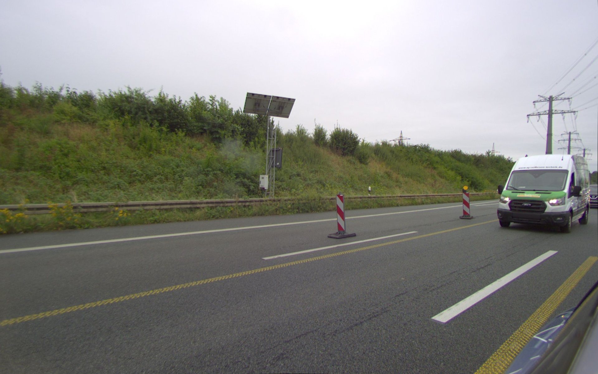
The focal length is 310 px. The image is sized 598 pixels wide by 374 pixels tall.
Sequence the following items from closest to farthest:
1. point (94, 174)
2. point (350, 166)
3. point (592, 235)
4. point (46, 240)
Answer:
point (46, 240) < point (592, 235) < point (94, 174) < point (350, 166)

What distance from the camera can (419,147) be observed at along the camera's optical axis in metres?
46.5

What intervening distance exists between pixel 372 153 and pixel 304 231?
97.4ft

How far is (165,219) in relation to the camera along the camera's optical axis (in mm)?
11389

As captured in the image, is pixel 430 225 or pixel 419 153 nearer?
pixel 430 225

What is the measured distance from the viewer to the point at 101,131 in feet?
59.5

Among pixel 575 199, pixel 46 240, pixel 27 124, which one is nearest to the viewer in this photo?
pixel 46 240

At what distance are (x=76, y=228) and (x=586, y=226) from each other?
17462 mm

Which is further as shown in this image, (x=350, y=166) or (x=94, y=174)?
(x=350, y=166)

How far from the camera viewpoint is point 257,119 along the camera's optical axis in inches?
1080

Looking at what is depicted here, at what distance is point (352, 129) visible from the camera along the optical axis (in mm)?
35049

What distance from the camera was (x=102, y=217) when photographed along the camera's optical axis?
10643 mm

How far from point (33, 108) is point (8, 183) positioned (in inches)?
270

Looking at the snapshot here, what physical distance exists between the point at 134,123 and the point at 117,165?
4.77 meters

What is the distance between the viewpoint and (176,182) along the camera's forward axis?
1630 centimetres

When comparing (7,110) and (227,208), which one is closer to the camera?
(227,208)

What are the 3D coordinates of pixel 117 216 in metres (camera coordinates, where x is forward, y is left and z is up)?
(10.26, 5.90, -1.06)

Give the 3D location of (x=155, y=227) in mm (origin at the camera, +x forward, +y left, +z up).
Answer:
(10117, 4576, -1386)

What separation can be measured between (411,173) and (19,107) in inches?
1389

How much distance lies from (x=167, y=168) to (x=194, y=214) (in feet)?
18.0

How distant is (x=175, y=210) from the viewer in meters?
12.1

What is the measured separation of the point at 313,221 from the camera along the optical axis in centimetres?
1198

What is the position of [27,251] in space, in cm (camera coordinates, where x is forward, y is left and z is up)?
(653, 566, -138)
